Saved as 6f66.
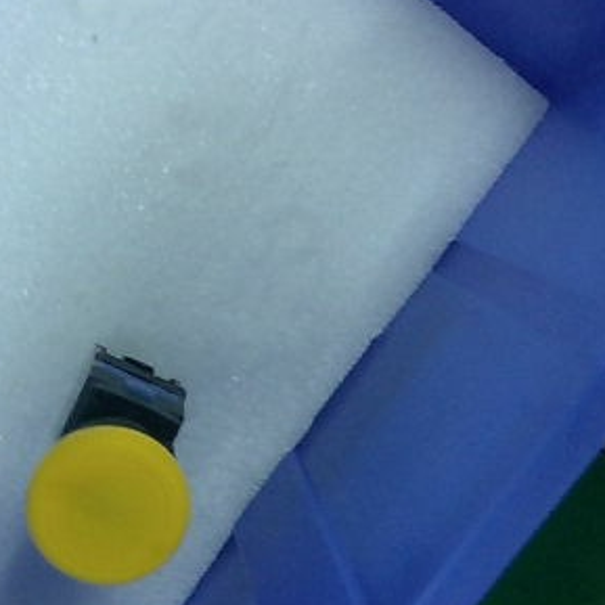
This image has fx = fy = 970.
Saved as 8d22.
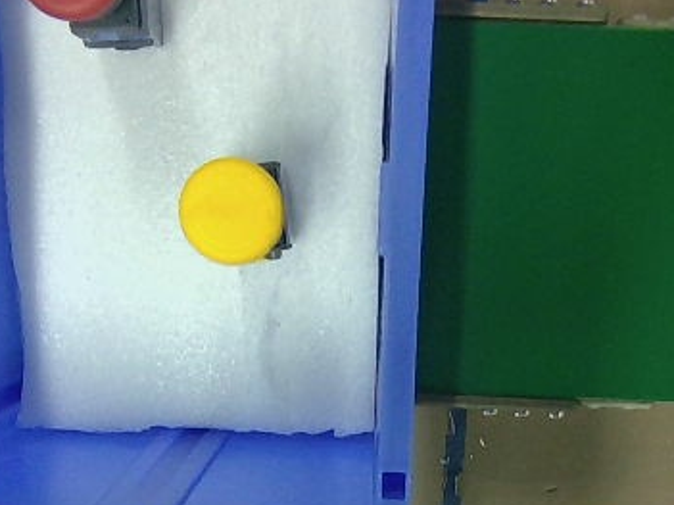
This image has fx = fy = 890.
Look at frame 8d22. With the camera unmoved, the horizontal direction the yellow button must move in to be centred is right.
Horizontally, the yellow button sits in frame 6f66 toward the left.
